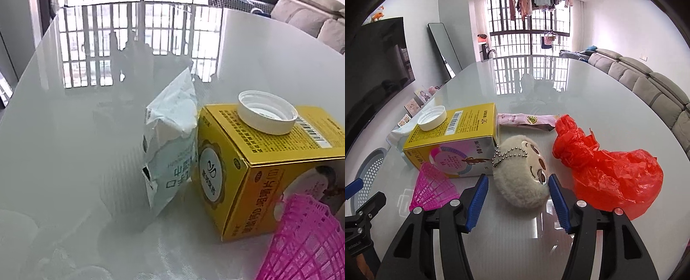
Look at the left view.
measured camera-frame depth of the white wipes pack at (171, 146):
18 cm.
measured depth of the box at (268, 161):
16 cm.
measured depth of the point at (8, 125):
28 cm.
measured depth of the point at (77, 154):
25 cm.
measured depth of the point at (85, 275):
16 cm.
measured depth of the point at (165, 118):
18 cm.
